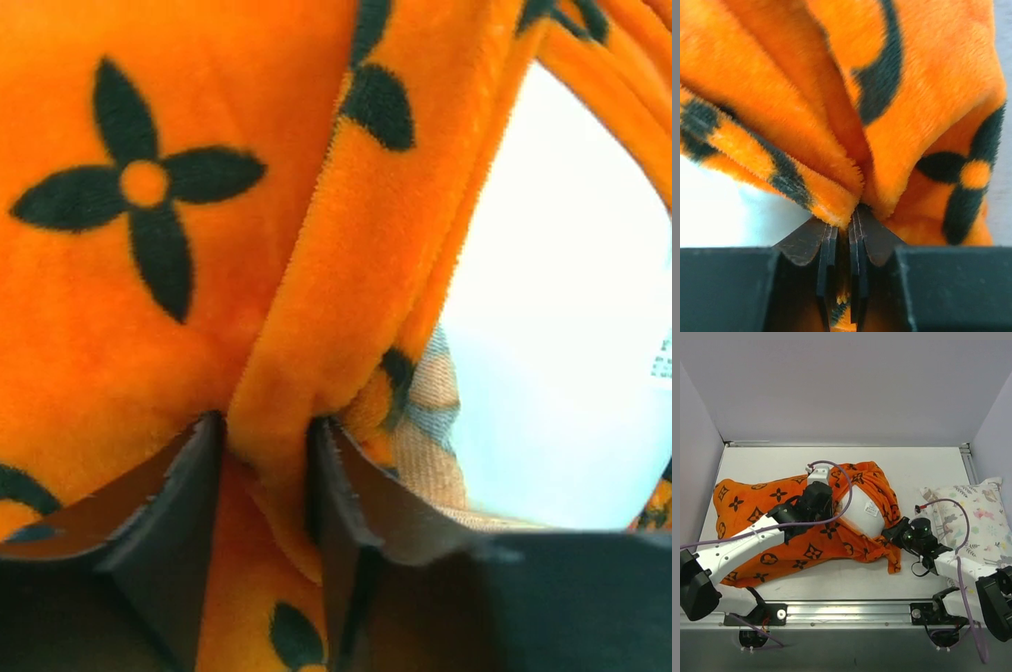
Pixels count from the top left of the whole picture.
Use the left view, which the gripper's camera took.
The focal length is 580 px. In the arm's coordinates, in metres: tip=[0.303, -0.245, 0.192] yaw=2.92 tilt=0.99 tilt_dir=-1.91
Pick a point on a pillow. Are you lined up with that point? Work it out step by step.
Pillow: at (570, 294)
Where the gripper would land if it went straight down: (269, 425)
Error right in the picture ~ 0.088 m
Error up in the picture ~ 0.038 m
Picture right, in the arm's axes = (cos(yaw), sin(yaw)) = (cos(2.92), sin(2.92)) = (-0.976, 0.220)
Picture up, in the arm's axes = (-sin(yaw), cos(yaw)) = (-0.220, -0.976)
Move = error right * picture right + error up * picture up = 0.088 * (-0.976, 0.220) + 0.038 * (-0.220, -0.976) = (-0.094, -0.018) m
Target = tip + move = (0.303, -0.245) + (-0.094, -0.018) = (0.209, -0.263) m
Distance to move = sqrt((-0.094)**2 + (-0.018)**2) = 0.096 m
Lined up (within 0.02 m)? 0.096 >= 0.02, so no
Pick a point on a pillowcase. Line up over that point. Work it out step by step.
Pillowcase: at (43, 294)
Where the gripper would land if it went straight down: (269, 425)
Error right in the picture ~ -0.055 m
Error up in the picture ~ 0.031 m
Picture right, in the arm's axes = (cos(yaw), sin(yaw)) = (cos(2.92), sin(2.92)) = (-0.976, 0.220)
Picture up, in the arm's axes = (-sin(yaw), cos(yaw)) = (-0.220, -0.976)
Move = error right * picture right + error up * picture up = -0.055 * (-0.976, 0.220) + 0.031 * (-0.220, -0.976) = (0.047, -0.042) m
Target = tip + move = (0.303, -0.245) + (0.047, -0.042) = (0.350, -0.287) m
Distance to move = sqrt(0.047**2 + (-0.042)**2) = 0.063 m
Lined up before moving (within 0.02 m)? 0.063 >= 0.02, so no
